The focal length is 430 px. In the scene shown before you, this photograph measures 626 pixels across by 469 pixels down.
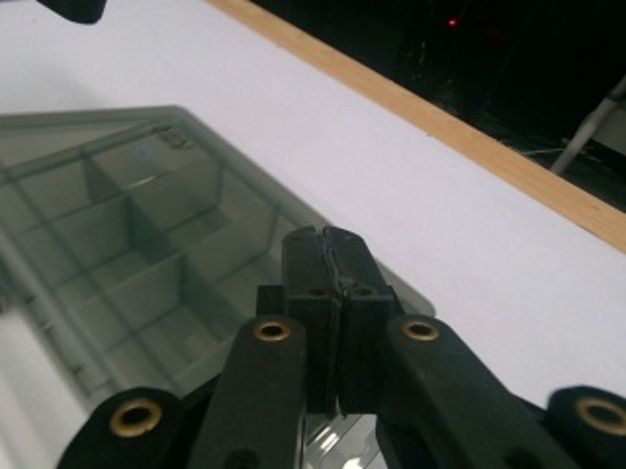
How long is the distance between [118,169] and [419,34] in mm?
1667

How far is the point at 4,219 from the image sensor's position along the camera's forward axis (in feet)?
0.59

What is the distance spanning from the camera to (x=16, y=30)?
0.38 m

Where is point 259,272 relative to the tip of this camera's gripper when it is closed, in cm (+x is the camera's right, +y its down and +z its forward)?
(-3.2, 1.6, 13.4)

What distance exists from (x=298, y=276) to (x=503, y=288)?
0.24m

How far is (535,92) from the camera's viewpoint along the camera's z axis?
1748 mm

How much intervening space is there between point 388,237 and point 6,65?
34.5 centimetres

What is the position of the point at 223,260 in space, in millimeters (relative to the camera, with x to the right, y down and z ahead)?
(-48, 14, 225)

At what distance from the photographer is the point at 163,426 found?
2.05 inches

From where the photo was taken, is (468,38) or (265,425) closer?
(265,425)

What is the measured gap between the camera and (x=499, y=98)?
1815mm

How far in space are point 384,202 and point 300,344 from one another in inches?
10.36

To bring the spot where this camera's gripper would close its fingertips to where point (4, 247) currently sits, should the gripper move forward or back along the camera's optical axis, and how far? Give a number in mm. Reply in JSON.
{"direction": "forward", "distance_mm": 58}

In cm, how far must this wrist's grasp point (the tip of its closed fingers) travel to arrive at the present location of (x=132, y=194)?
14.0

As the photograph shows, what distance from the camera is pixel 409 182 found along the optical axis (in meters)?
0.34

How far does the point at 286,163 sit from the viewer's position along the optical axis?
1.077ft

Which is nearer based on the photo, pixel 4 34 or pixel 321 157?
pixel 321 157

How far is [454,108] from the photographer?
196.2cm

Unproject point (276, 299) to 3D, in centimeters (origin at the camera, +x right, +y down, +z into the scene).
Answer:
(-0.7, 1.3, 8.6)

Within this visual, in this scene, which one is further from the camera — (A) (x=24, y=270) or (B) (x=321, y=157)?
(B) (x=321, y=157)

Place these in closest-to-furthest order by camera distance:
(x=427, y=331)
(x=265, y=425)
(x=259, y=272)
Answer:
(x=265, y=425) < (x=427, y=331) < (x=259, y=272)

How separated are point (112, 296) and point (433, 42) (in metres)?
1.96

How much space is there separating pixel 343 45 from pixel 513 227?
53.23 inches

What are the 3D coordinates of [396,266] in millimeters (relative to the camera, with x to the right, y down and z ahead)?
(53, 21, 278)

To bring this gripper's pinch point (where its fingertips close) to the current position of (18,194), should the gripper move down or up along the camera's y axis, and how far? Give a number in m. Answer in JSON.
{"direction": "up", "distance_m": 0.026}

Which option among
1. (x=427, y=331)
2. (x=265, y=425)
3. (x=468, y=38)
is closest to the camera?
(x=265, y=425)

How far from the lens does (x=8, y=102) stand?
30.8cm
